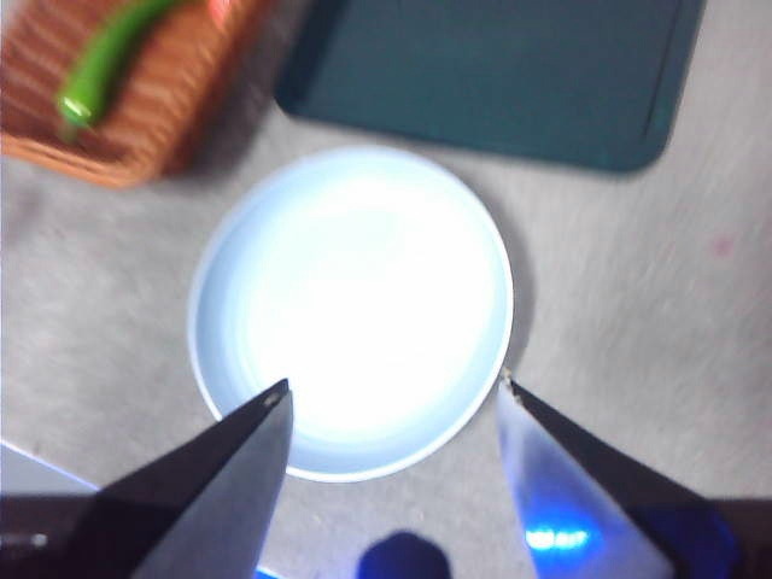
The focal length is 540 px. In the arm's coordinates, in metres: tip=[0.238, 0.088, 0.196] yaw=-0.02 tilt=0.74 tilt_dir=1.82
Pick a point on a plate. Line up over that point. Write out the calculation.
Plate: pixel (355, 282)
Where the gripper would land: (467, 443)
Gap right in the image ≈ -0.068 m
Gap up in the image ≈ 0.097 m
Image right, in the arm's axes = (cos(yaw), sin(yaw)) = (cos(-0.02), sin(-0.02)) = (1.000, -0.020)
Image up, in the arm's axes = (-sin(yaw), cos(yaw)) = (0.020, 1.000)
Move = gap right · image right + gap up · image up = -0.068 · (1.000, -0.020) + 0.097 · (0.020, 1.000) = (-0.066, 0.098) m
Goal = tip + move = (0.238, 0.088) + (-0.066, 0.098) = (0.172, 0.186) m
Distance to move = √((-0.066)² + 0.098²) = 0.118 m
Lined up already (within 0.02 m)? 0.118 ≥ 0.02, so no
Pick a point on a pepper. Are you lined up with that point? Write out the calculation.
Pepper: pixel (81, 99)
Where the gripper would land: (467, 443)
Gap right in the image ≈ -0.267 m
Gap up in the image ≈ 0.236 m
Image right, in the arm's axes = (cos(yaw), sin(yaw)) = (cos(-0.02), sin(-0.02)) = (1.000, -0.020)
Image up, in the arm's axes = (-sin(yaw), cos(yaw)) = (0.020, 1.000)
Move = gap right · image right + gap up · image up = -0.267 · (1.000, -0.020) + 0.236 · (0.020, 1.000) = (-0.262, 0.241) m
Goal = tip + move = (0.238, 0.088) + (-0.262, 0.241) = (-0.024, 0.329) m
Distance to move = √((-0.262)² + 0.241²) = 0.356 m
Lined up (within 0.02 m)? 0.356 ≥ 0.02, so no
